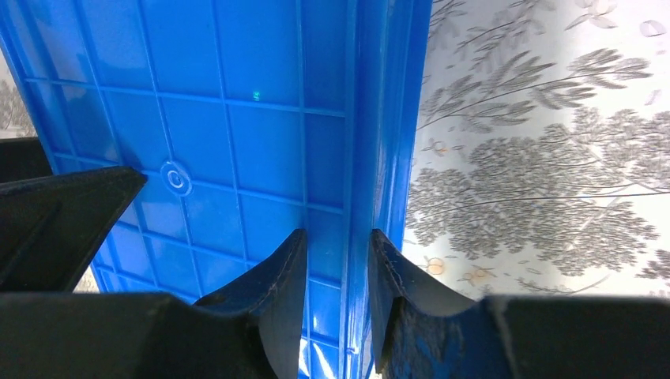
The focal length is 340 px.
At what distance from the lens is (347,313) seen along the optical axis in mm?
166

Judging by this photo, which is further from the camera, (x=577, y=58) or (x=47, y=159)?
(x=47, y=159)

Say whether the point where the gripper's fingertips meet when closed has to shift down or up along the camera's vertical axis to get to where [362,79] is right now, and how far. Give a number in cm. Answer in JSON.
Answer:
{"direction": "up", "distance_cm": 5.7}

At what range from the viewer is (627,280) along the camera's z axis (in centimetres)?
20.8

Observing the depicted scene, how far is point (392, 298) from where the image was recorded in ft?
0.24

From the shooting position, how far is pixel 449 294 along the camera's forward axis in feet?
0.26

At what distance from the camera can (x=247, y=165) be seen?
0.15m

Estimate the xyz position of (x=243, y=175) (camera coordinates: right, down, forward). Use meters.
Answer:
(-0.042, -0.008, 0.151)

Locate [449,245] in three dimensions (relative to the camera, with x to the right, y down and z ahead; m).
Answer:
(0.076, 0.036, 0.235)

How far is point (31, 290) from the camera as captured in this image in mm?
138

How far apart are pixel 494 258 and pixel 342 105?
0.547ft

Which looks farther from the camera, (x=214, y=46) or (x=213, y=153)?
(x=213, y=153)

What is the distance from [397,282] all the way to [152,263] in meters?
0.17

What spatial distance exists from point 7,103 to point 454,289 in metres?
0.41

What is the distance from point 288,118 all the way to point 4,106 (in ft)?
1.09

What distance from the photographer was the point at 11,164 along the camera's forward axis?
0.19 meters

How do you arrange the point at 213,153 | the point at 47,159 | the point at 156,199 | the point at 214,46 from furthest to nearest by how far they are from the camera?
the point at 47,159
the point at 156,199
the point at 213,153
the point at 214,46

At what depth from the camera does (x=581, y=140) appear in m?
0.18

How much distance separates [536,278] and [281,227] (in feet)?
0.58

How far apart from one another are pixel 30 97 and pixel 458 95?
0.22m

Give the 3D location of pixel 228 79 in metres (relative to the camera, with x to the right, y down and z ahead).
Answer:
(-0.043, -0.044, 0.132)

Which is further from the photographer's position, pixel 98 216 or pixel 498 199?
pixel 498 199

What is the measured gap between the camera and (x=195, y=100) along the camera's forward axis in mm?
142

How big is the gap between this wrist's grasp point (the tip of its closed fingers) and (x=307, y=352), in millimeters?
79

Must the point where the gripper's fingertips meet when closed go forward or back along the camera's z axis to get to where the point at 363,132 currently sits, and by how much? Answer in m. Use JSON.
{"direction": "back", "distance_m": 0.025}

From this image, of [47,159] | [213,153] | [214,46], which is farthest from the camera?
[47,159]

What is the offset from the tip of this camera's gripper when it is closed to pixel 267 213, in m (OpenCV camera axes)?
(-0.031, -0.009, 0.007)
